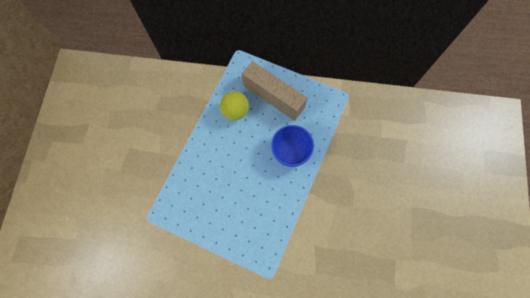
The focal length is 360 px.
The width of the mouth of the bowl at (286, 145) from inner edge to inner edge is 7.6 centimetres.
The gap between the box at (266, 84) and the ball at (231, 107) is 2.7 centimetres.
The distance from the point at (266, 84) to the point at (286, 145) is 12.9 centimetres.
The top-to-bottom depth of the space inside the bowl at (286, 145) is 3.8 centimetres.
